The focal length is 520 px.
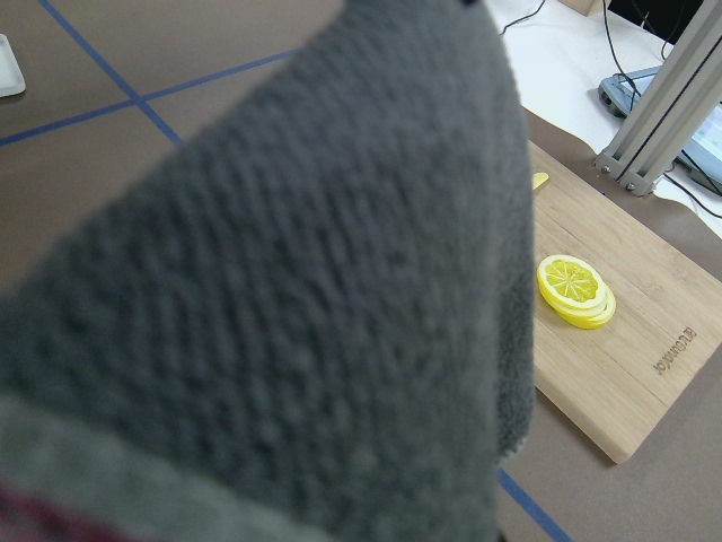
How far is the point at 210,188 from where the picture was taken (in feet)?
0.268

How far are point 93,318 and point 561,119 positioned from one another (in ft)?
3.020

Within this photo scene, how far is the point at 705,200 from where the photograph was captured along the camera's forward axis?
79.1 centimetres

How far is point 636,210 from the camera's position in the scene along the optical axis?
1.885ft

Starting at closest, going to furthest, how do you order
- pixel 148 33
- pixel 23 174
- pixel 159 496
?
pixel 159 496 < pixel 23 174 < pixel 148 33

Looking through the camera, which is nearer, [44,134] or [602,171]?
[44,134]

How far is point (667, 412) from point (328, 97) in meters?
0.447

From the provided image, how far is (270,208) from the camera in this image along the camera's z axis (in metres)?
0.082

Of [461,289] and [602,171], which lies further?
[602,171]

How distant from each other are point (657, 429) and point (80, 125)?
59.6cm

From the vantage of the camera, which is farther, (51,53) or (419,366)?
(51,53)

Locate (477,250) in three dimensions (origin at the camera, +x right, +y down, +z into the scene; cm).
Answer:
(2.2, -0.4, 10.0)

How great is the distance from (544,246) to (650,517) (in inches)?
9.46

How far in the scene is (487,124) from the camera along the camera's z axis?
10.1cm

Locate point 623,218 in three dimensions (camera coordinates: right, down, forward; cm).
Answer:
(27.5, -5.3, 54.9)

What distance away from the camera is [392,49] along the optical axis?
93 millimetres

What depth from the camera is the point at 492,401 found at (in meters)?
0.108

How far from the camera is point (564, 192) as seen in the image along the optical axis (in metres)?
0.558

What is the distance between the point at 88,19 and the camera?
0.646 m

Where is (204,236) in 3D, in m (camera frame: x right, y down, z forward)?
(-0.024, -0.005, 0.080)

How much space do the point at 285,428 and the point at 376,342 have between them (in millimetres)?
19

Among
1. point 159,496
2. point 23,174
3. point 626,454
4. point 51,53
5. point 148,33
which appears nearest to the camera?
point 159,496
